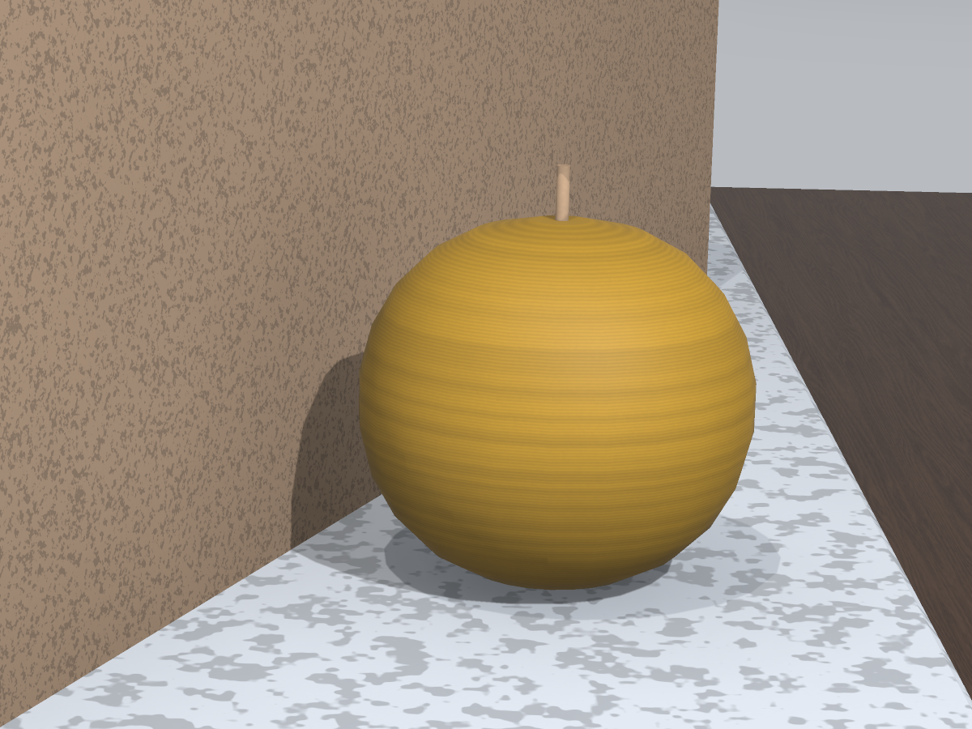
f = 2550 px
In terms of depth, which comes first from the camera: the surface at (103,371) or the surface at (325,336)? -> surface at (103,371)
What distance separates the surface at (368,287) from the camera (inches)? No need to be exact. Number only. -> 21
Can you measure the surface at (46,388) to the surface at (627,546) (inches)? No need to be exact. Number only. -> 4
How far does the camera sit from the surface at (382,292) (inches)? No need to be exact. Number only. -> 21
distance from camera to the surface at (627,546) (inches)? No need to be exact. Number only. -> 18
